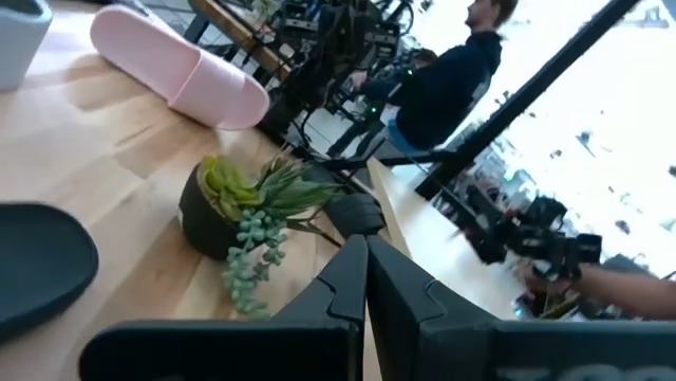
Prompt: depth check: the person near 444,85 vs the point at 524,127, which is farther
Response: the point at 524,127

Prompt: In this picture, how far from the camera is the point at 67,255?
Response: 0.205 meters

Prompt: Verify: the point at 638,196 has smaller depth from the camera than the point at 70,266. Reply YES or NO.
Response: NO

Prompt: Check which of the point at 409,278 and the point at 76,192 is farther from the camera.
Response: the point at 76,192

